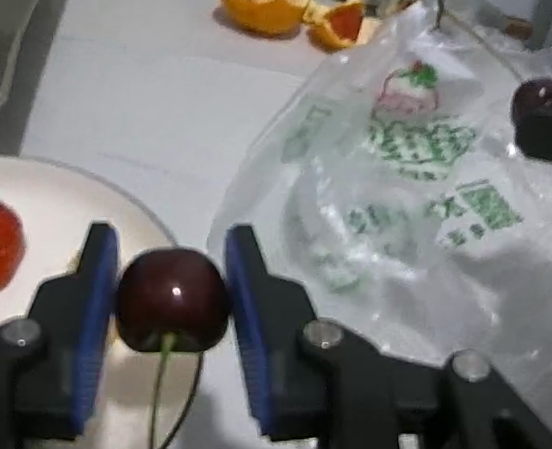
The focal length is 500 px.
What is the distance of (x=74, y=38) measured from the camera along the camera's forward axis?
38.9 cm

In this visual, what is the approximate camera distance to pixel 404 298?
0.27 metres

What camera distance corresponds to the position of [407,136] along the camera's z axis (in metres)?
0.39

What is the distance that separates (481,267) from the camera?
30.2 cm

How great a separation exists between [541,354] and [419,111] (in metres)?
0.20

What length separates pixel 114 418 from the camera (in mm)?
175

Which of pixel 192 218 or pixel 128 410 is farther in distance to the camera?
pixel 192 218

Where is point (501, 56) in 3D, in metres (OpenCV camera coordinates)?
(0.176, -0.113, 0.330)

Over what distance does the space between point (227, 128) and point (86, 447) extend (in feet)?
0.79

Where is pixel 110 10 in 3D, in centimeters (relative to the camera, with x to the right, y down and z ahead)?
(-16.4, -21.4, 44.3)

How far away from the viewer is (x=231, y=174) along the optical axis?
0.31 meters

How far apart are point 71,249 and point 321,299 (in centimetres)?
12.8

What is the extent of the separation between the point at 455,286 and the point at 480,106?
176 mm

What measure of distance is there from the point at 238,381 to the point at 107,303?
125 millimetres

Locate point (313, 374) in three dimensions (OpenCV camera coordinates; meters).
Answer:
(0.007, 0.026, 0.082)

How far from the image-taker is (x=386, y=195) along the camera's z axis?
328 millimetres

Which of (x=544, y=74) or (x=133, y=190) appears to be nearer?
(x=133, y=190)

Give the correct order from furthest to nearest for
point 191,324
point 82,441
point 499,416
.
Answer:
1. point 82,441
2. point 191,324
3. point 499,416

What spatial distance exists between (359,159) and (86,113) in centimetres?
19.5

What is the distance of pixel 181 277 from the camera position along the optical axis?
0.11 meters

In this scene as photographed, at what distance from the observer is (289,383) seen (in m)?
0.08

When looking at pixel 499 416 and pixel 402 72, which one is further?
pixel 402 72

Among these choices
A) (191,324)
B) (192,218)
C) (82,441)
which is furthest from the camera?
(192,218)
